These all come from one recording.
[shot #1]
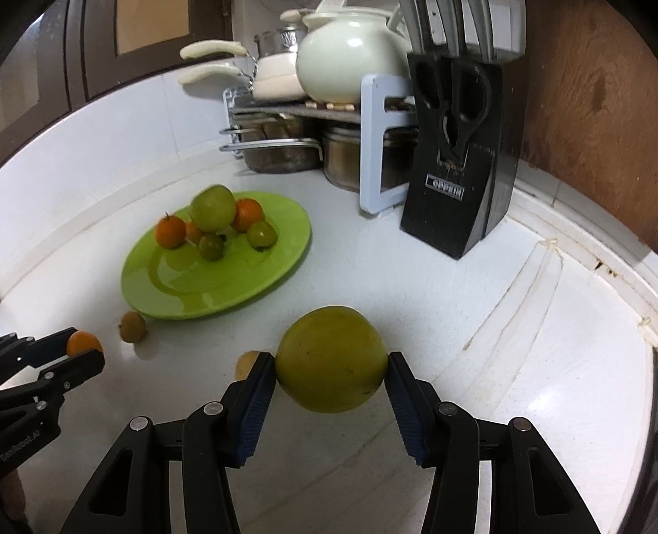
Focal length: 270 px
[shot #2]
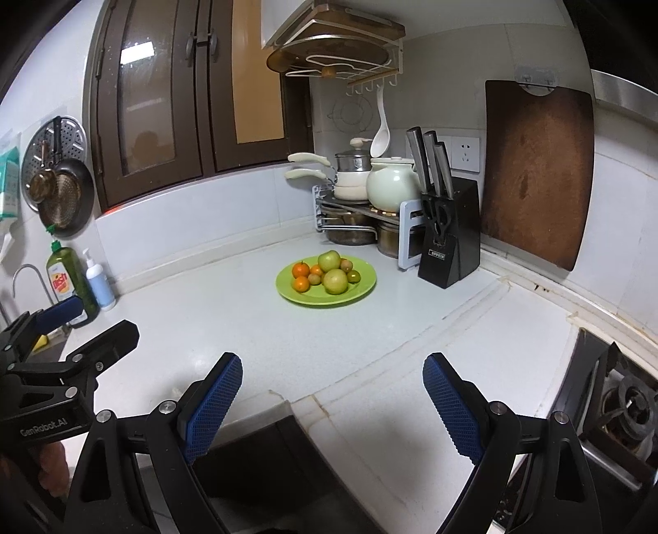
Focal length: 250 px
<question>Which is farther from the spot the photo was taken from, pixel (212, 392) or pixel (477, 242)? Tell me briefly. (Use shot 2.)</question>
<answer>It would be pixel (477, 242).</answer>
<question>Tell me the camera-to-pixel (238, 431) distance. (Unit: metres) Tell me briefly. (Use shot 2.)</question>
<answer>0.278 meters from the camera.</answer>
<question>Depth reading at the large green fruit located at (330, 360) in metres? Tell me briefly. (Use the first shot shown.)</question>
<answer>Its depth is about 0.098 meters.</answer>
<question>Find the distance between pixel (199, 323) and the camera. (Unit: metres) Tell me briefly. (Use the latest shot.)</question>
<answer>It's roughly 0.460 meters from the lens.</answer>
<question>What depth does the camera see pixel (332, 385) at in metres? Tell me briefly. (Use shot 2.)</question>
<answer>Estimated at 0.326 meters.</answer>
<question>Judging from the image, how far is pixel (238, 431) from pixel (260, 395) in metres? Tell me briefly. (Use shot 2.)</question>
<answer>~0.061 meters</answer>
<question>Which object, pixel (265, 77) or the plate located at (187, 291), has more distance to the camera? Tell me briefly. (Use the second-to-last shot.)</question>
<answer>Pixel (265, 77) is further away.</answer>
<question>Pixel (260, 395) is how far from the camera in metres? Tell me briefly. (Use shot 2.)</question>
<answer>0.313 meters.</answer>
